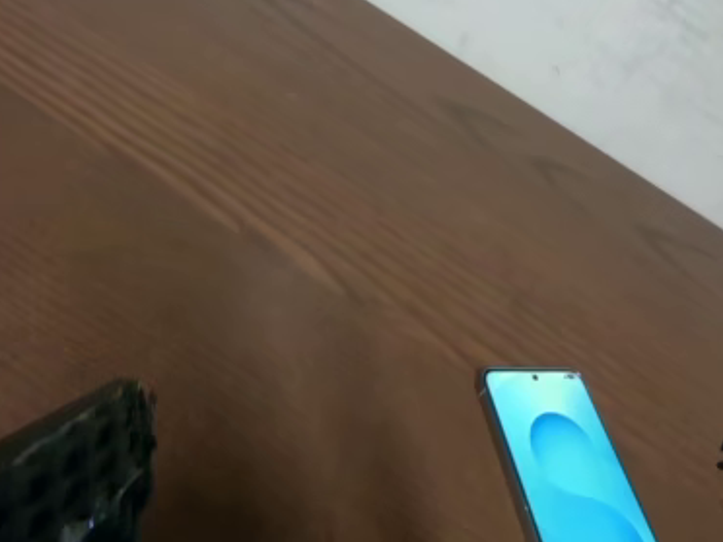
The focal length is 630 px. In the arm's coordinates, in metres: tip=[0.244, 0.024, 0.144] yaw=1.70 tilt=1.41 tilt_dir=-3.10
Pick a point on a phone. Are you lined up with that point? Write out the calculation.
Phone: pixel (578, 504)
Going straight down, the gripper lands: below the image
Error right in the image ≈ 0.155 m
Error up in the image ≈ 0.091 m
Image right, in the arm's axes = (cos(yaw), sin(yaw)) = (cos(1.70), sin(1.70)) = (-0.129, 0.992)
Image up, in the arm's axes = (-sin(yaw), cos(yaw)) = (-0.992, -0.129)
Move = error right · image right + error up · image up = 0.155 · (-0.129, 0.992) + 0.091 · (-0.992, -0.129) = (-0.110, 0.142) m
Goal = tip + move = (0.244, 0.024) + (-0.110, 0.142) = (0.134, 0.166) m
Distance to move = √((-0.110)² + 0.142²) = 0.180 m
Lined up (within 0.02 m)? 0.180 ≥ 0.02, so no
